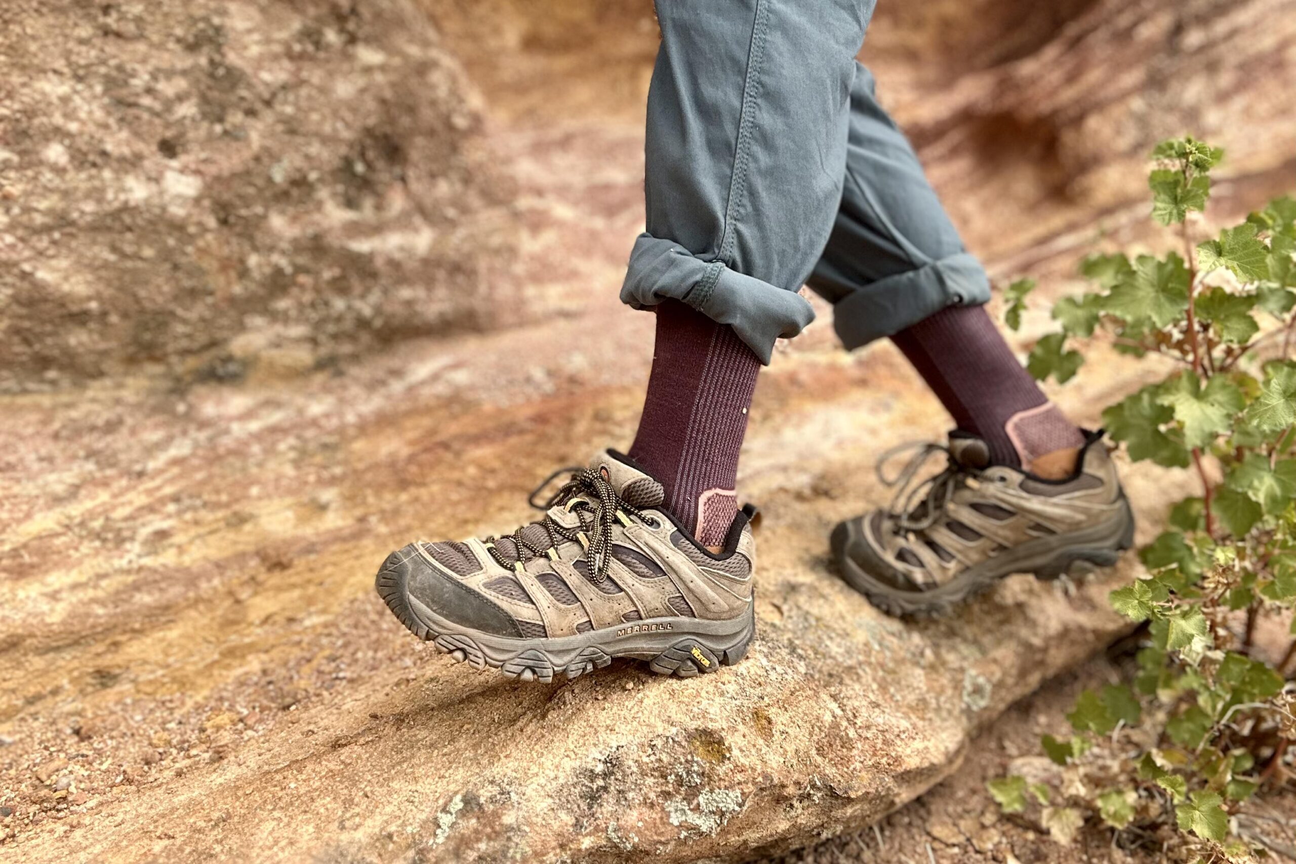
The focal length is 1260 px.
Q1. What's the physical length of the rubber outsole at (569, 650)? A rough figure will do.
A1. 263 mm

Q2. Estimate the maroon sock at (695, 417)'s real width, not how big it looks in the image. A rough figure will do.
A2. 81 mm

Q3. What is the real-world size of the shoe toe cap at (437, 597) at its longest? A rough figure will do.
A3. 112 mm

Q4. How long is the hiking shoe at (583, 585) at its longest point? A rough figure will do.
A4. 280 mm

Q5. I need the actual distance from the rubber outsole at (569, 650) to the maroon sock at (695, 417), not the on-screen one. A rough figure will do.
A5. 203 mm

